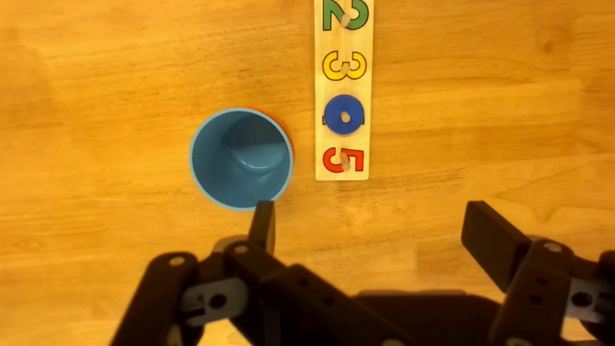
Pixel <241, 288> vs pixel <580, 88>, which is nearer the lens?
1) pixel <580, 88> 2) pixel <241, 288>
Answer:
2)
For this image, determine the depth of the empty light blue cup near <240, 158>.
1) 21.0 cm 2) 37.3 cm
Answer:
2)
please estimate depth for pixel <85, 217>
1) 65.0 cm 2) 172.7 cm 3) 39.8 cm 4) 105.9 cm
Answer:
3)
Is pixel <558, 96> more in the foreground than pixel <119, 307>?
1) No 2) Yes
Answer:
2)
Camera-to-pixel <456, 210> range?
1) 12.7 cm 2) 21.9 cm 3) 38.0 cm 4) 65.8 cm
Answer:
3)
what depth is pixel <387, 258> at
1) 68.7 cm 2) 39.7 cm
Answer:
2)
